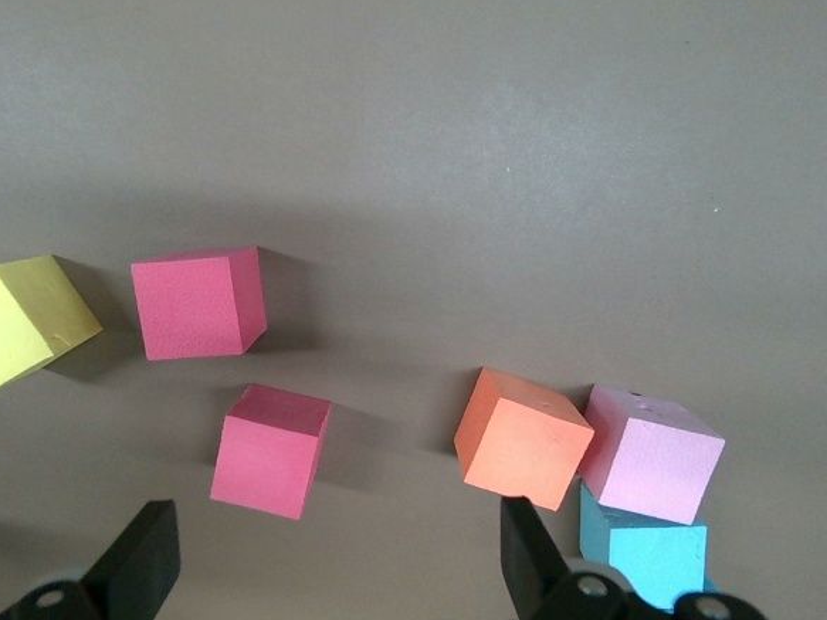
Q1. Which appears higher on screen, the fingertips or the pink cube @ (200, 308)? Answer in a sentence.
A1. In the frame, the pink cube @ (200, 308) appears higher than the fingertips.

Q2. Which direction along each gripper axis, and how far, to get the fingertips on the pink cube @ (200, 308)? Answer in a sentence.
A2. Shift 9.1 centimeters to the left, 3.9 centimeters up and 16.5 centimeters forward.

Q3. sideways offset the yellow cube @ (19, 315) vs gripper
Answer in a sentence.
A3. The lateral shift required before the jaws line up with the yellow cube @ (19, 315) is 20.4 centimeters to the left.

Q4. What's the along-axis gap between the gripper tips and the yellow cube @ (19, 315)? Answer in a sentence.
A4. Along where the gripper points, the separation between its tips and the yellow cube @ (19, 315) is 17.4 centimeters.

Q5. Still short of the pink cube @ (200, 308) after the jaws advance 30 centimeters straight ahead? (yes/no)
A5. No

